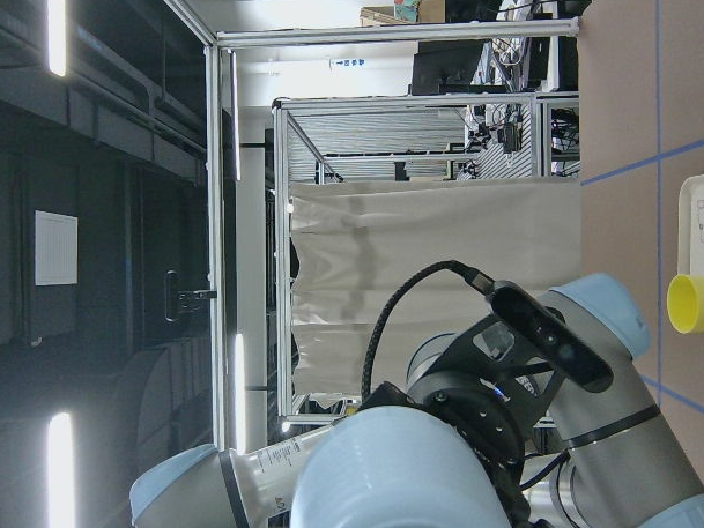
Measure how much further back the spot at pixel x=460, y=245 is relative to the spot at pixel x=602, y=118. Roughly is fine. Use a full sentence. Seen from the camera, the spot at pixel x=460, y=245 lies further off than the spot at pixel x=602, y=118 by about 74 centimetres.
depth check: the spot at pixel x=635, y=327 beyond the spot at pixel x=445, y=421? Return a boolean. True
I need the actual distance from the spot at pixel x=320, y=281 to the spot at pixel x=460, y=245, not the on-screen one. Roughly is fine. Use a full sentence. The estimated distance from the spot at pixel x=460, y=245 to the spot at pixel x=320, y=281 is 52 centimetres.
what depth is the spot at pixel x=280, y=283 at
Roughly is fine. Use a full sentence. Seen from the camera, the spot at pixel x=280, y=283 lies at a depth of 195 centimetres.
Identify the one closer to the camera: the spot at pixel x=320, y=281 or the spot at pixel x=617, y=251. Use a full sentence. Between the spot at pixel x=617, y=251 and the spot at pixel x=320, y=281, the nearer to the camera turns out to be the spot at pixel x=617, y=251.
